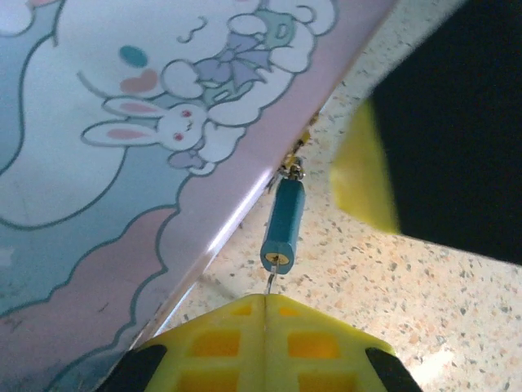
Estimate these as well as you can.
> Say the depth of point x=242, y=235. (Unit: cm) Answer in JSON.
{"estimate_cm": 14.9}
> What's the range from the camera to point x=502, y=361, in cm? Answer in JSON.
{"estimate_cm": 14.9}
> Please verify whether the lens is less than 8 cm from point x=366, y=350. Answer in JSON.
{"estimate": true}
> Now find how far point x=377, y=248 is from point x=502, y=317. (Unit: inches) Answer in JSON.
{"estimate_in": 2.8}
